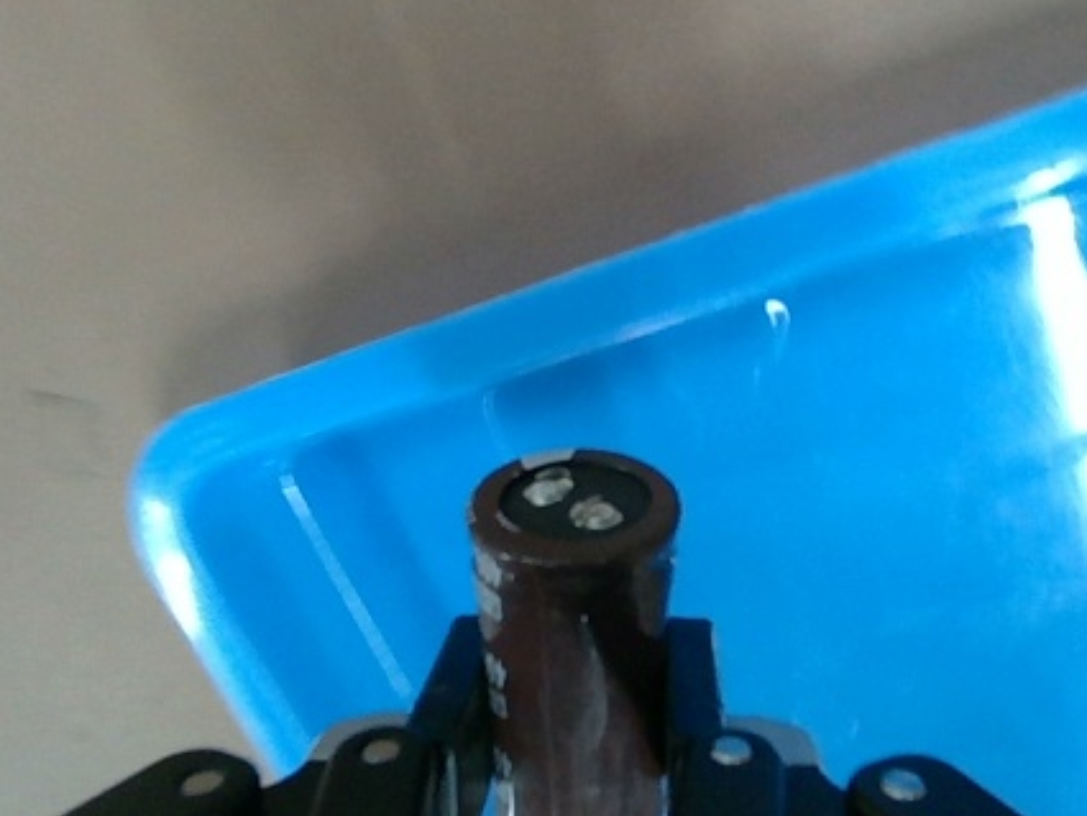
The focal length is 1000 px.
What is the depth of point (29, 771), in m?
0.315
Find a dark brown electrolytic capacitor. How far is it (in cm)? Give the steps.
Pixel: (569, 528)
Edges: (487, 671), (663, 671)
Size in the image = 663 - 487 = 176 px
Real size: about 2.4 cm
Depth = focal length * real size / size in the image = 1000 * 2.4 / 176 = 13.6 cm
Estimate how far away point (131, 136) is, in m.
0.227
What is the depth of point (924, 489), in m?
0.219
